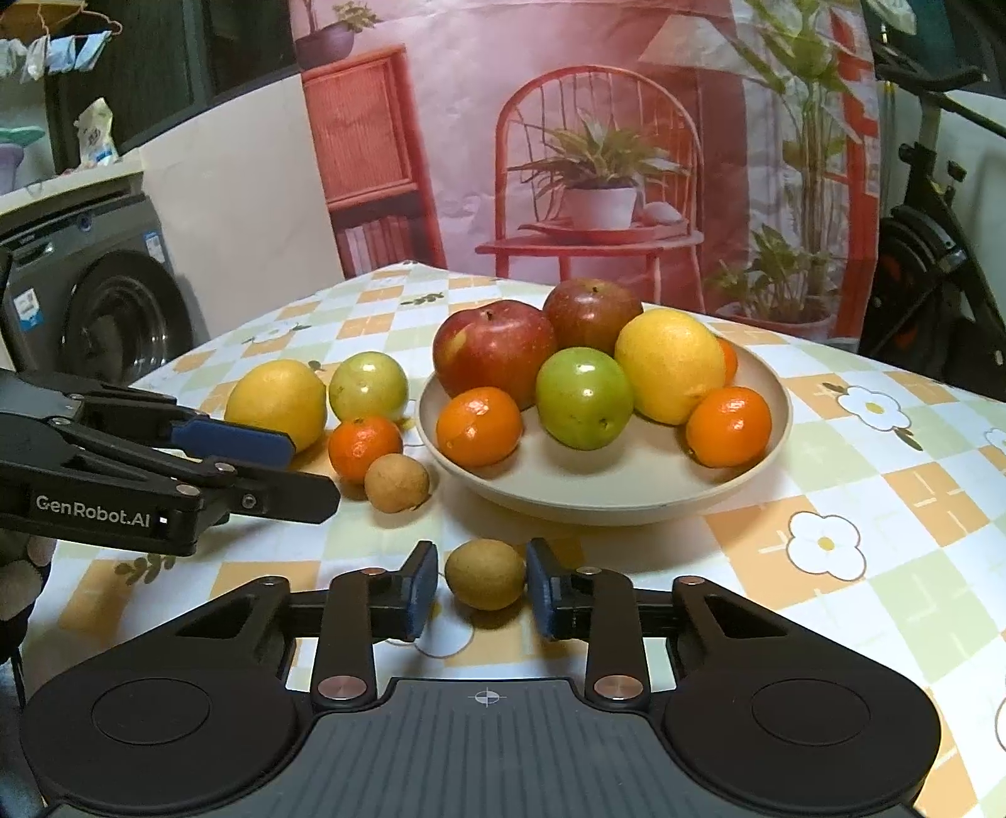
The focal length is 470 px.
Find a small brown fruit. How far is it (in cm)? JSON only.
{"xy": [486, 573], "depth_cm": 13.5}
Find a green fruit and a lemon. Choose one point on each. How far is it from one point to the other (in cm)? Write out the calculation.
Green fruit: pixel (583, 397), depth ≈ 19.9 cm
Lemon: pixel (670, 365), depth ≈ 20.1 cm
Gap across the image ≈ 4.5 cm
Depth gap = 20.1 - 19.9 = 0.2 cm
Straight-line distance = √(gap across the image² + depth gap²) = √(4.5² + 0.2²) = 4.5 cm
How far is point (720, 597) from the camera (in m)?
0.080
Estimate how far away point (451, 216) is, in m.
0.811
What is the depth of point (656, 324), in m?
0.212
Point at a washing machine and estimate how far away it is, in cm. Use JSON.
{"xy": [107, 309], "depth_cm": 96.0}
